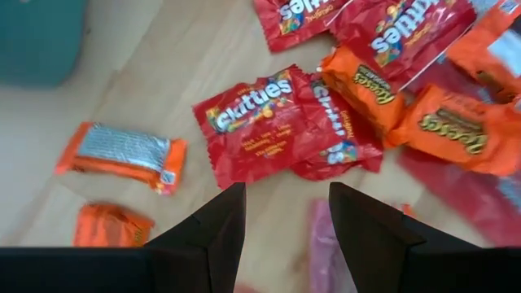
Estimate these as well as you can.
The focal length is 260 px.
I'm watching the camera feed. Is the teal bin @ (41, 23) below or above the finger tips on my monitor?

above

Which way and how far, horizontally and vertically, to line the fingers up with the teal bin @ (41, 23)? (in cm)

13.7 cm to the left, 7.2 cm up

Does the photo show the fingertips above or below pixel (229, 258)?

above

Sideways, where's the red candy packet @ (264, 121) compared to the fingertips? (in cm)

0.9 cm to the left

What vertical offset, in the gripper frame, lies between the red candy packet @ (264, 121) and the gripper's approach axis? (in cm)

1.4 cm up

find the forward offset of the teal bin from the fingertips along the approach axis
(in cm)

6.8 cm

